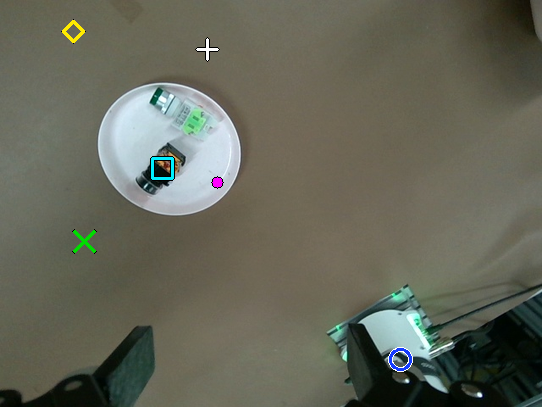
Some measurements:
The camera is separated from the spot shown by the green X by 0.497 m.
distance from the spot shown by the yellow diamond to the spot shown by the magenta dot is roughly 0.248 m
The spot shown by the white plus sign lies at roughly 0.404 m from the camera.
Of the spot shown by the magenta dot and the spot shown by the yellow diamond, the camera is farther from the spot shown by the magenta dot.
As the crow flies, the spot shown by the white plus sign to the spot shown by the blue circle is 0.592 m.
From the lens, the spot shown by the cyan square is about 0.435 m away.
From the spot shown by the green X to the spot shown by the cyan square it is 0.185 m.
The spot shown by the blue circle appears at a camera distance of 0.588 m.
